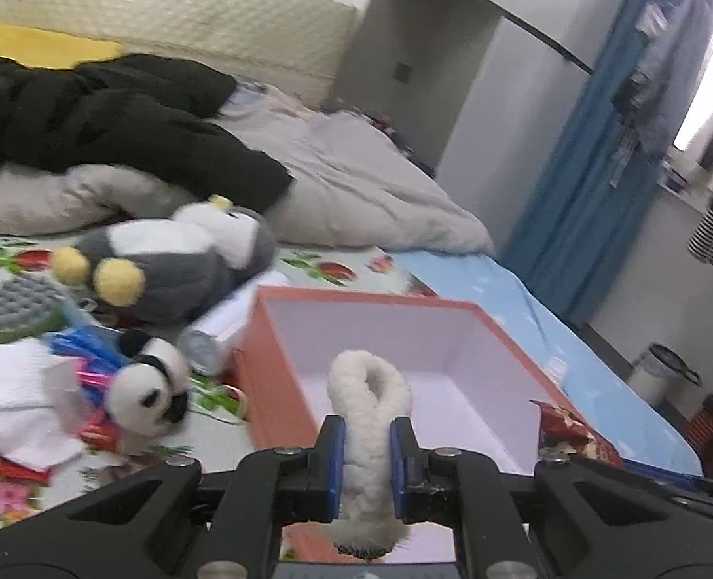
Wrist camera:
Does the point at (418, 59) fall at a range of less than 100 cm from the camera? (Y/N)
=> N
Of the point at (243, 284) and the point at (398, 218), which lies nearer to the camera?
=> the point at (243, 284)
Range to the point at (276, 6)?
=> approximately 179.6 cm
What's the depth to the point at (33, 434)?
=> approximately 35.2 cm
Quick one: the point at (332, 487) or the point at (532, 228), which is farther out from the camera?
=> the point at (532, 228)
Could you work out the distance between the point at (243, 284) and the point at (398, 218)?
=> approximately 47.1 cm
